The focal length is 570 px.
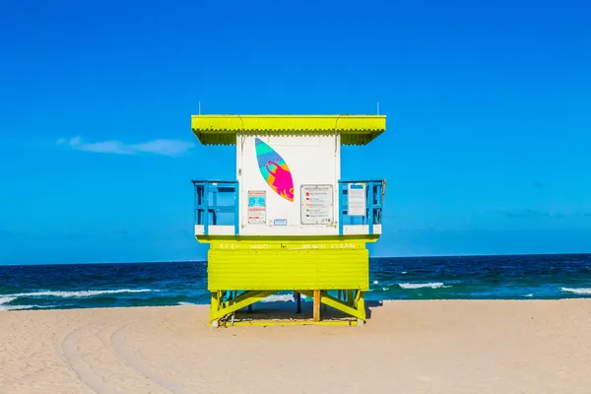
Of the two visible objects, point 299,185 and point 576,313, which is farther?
point 576,313

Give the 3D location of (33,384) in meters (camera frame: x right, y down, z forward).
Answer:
(-4.43, 3.18, 9.61)

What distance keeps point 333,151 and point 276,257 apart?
123 inches

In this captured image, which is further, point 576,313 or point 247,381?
point 576,313

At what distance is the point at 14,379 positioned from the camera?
32.8 feet

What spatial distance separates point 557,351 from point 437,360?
297 cm

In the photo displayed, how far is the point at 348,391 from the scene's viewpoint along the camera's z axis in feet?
29.4

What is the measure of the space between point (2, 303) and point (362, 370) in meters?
33.1

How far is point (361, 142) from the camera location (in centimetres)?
1606

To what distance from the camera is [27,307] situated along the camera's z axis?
33.8 metres

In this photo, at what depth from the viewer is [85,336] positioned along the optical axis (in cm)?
1507

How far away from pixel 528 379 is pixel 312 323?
6746mm

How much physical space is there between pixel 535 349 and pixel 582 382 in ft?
10.2

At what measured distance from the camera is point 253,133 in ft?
48.5

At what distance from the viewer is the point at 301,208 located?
14719 millimetres

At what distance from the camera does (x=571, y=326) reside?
52.2ft

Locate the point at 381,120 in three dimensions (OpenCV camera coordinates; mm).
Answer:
(2226, -1972, 14664)

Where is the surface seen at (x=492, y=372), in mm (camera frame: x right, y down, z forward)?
(3539, 3150, 10172)

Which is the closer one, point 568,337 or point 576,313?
point 568,337

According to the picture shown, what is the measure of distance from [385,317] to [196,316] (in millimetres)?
6440

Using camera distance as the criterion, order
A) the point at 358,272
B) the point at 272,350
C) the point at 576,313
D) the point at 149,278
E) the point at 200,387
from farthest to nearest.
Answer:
1. the point at 149,278
2. the point at 576,313
3. the point at 358,272
4. the point at 272,350
5. the point at 200,387

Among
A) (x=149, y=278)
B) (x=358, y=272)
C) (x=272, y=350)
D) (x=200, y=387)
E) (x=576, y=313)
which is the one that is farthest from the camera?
(x=149, y=278)

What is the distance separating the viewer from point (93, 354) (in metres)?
12.4
